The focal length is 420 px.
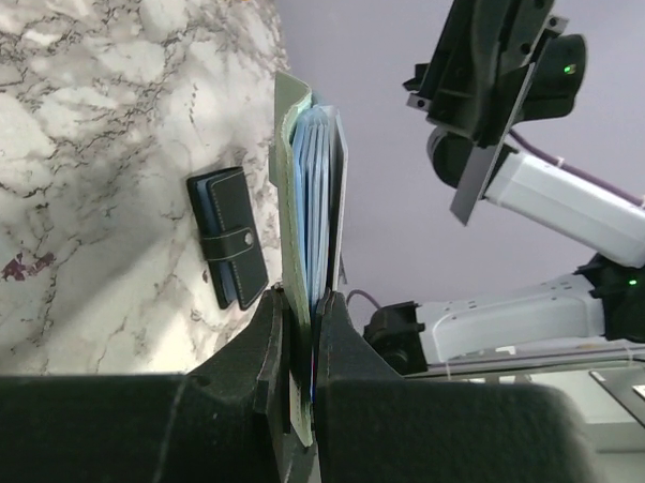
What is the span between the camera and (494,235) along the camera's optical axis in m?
0.766

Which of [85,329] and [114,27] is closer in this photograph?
[85,329]

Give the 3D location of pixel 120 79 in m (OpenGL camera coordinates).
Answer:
(-0.119, 0.095, -0.247)

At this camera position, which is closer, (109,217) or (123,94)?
(109,217)

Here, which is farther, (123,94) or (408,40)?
(408,40)

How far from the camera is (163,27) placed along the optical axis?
30.3 centimetres

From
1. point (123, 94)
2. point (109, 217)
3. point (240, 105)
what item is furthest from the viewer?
point (240, 105)

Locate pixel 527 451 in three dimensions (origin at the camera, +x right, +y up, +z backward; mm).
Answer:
(15, -15, -30)

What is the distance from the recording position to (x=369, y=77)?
0.700 m

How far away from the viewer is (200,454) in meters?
0.041

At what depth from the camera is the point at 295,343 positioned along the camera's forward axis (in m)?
0.104

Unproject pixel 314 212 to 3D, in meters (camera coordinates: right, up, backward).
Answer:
(-0.002, 0.007, -0.110)

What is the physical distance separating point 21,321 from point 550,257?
2.654 feet

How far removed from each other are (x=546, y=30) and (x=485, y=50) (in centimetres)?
6.1

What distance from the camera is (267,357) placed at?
8.6 cm

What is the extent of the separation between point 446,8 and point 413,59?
0.283 feet

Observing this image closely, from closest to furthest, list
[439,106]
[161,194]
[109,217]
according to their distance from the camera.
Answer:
[109,217] < [161,194] < [439,106]

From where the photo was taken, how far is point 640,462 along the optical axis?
8.259ft

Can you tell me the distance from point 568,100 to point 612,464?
3055mm

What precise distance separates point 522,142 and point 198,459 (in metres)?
0.449

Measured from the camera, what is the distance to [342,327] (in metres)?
0.105

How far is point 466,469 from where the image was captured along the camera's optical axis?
0.095 ft

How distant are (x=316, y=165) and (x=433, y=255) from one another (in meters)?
0.722
